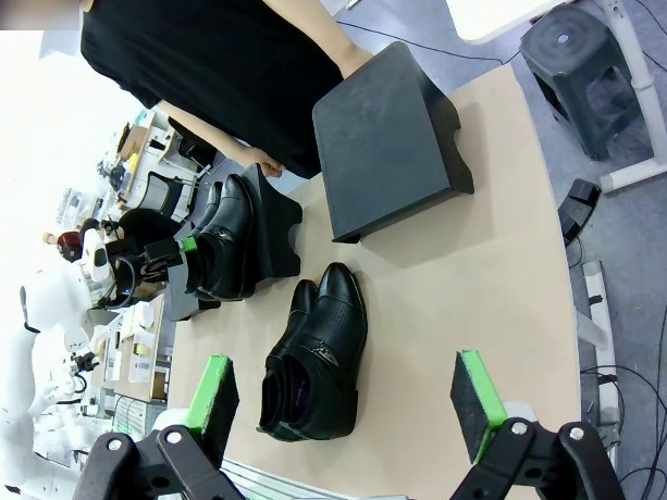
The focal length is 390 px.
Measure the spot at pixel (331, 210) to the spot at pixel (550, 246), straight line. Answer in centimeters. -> Roughly 33.0 cm.
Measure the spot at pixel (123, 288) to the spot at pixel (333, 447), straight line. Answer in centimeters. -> Roughly 44.0 cm.
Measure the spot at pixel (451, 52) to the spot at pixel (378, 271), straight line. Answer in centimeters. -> Roughly 170.4 cm.
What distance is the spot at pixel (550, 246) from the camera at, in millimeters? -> Roughly 396 mm.
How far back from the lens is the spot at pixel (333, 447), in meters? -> Roughly 0.554 m.
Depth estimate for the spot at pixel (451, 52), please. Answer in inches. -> Roughly 71.5 in.
